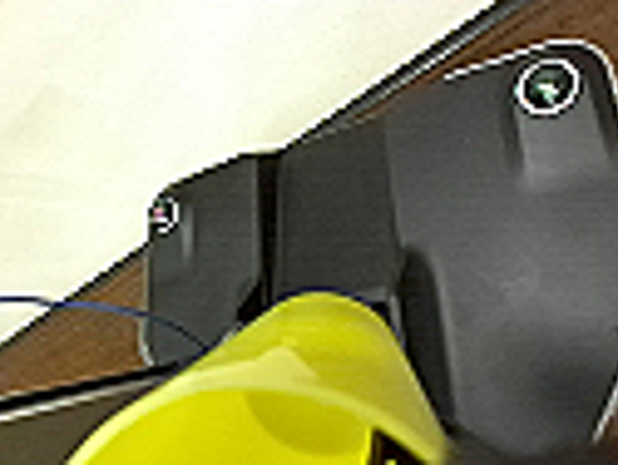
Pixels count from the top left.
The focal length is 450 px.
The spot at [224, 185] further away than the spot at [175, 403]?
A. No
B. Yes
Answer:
B
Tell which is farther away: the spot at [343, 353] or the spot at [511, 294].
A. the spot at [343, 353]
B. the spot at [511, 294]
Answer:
B
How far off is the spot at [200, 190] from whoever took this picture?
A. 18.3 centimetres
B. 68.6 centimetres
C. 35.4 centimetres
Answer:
B
